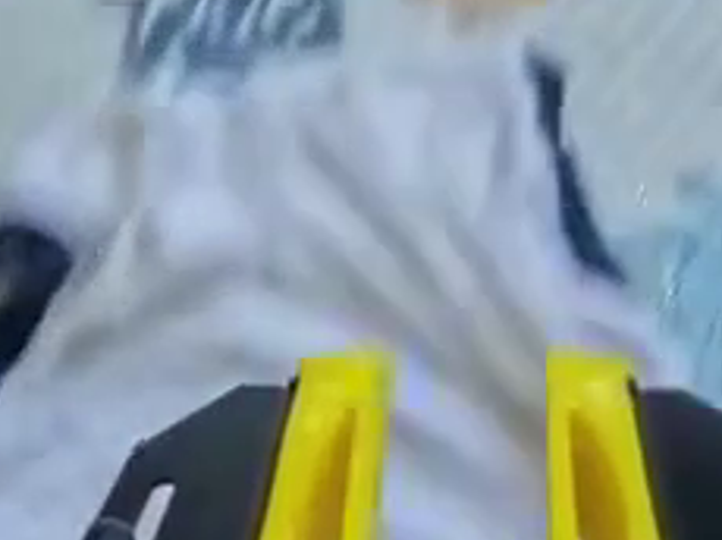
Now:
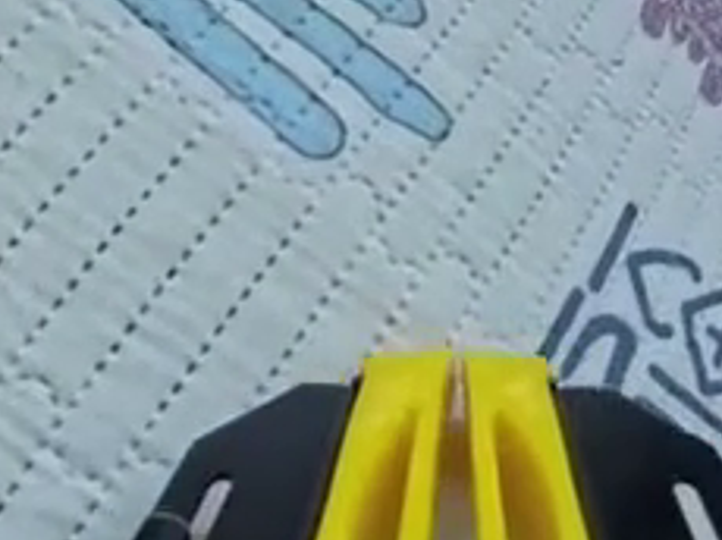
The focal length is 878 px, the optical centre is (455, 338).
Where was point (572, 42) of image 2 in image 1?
out of view
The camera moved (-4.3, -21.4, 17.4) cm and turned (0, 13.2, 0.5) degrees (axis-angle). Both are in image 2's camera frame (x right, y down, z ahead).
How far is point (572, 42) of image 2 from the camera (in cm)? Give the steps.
In image 1: out of view, so can't triangulate
Depth ≈ 24.1 cm
